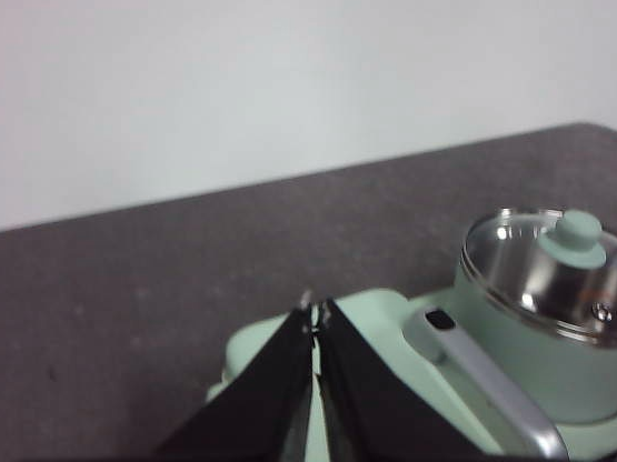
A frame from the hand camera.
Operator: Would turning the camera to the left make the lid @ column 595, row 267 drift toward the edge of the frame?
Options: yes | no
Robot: yes
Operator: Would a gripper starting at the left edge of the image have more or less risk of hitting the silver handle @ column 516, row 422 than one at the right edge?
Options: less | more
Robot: less
